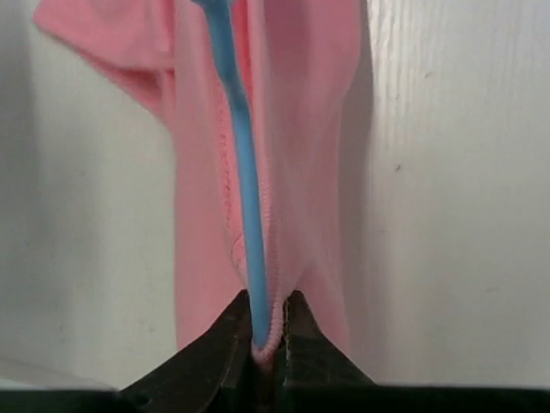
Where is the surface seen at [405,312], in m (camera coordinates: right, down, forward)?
(0.064, 0.052, 0.258)

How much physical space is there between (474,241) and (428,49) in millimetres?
92

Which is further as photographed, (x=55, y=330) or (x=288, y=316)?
(x=55, y=330)

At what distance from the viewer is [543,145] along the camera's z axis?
23.8cm

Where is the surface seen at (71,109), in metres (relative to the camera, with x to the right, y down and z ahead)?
(-0.111, -0.053, 0.297)

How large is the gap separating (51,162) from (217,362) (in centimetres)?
24.4

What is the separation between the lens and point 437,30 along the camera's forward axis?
247 millimetres

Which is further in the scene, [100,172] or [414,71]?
[100,172]

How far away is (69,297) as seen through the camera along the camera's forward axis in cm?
30.6

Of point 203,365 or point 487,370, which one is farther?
point 487,370

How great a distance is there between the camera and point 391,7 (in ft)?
0.82

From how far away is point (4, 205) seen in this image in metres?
0.31

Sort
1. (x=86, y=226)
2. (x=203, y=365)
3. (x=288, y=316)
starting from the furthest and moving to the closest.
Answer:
(x=86, y=226) → (x=288, y=316) → (x=203, y=365)

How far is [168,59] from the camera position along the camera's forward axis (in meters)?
0.28

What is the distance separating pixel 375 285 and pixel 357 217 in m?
0.04

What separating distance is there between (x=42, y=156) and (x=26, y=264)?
6.4cm

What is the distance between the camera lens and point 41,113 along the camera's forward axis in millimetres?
302

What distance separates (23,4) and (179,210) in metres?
0.14

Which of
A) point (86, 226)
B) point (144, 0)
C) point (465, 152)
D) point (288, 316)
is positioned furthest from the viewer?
point (86, 226)

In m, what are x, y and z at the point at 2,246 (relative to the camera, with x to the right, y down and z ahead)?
(-0.161, 0.024, 0.315)

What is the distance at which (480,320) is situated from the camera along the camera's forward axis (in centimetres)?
24.9

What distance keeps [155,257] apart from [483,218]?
170 millimetres

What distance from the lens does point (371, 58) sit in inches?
10.05
